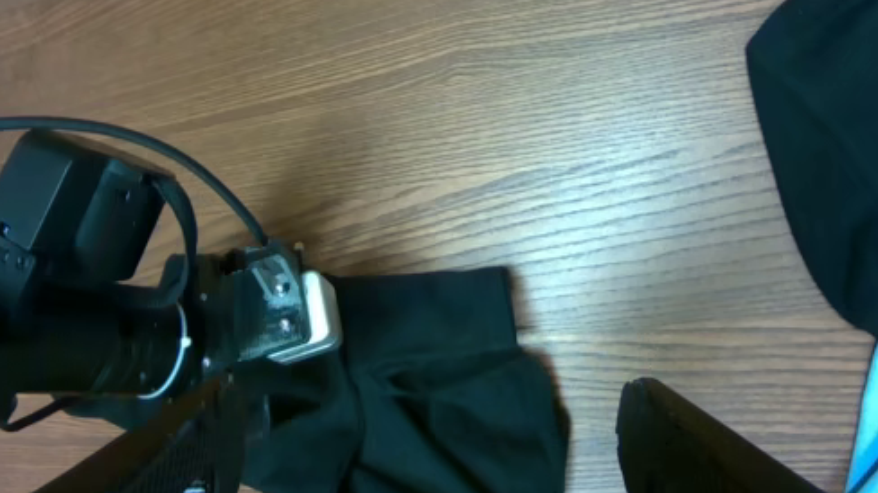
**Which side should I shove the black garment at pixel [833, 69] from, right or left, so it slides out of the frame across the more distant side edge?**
right

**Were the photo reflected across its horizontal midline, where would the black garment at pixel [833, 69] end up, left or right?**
right

